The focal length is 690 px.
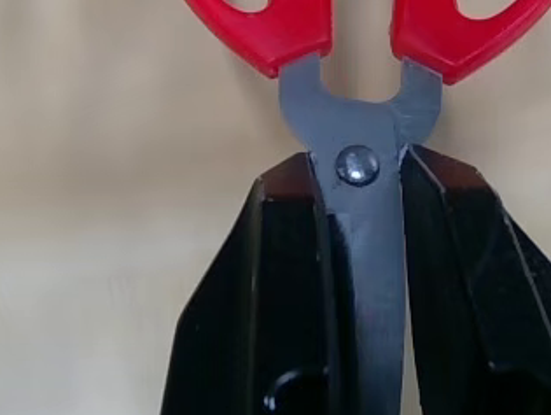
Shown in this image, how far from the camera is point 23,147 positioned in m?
0.159

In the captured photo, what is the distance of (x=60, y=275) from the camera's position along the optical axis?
0.487 ft

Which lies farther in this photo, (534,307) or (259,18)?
(259,18)

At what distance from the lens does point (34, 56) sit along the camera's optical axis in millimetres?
168

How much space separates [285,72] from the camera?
3.93 inches

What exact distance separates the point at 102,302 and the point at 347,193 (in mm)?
75

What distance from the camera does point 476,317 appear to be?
0.066 meters

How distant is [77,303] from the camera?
14.7 centimetres

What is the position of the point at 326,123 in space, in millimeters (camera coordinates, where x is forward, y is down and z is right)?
(96, -12, 7)

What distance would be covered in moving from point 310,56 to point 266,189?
2.8cm

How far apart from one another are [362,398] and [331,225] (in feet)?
0.070

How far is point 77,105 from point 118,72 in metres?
0.012

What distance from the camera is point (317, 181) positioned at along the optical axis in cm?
9.2

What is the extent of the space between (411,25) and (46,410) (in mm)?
101

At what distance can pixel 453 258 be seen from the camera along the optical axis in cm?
7.2

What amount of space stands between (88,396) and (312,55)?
0.083m

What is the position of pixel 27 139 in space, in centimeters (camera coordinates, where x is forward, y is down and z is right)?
(16.0, -1.6, -5.7)

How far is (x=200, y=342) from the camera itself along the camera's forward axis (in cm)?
6.8

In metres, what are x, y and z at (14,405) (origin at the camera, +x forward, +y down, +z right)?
(0.141, 0.038, -0.051)
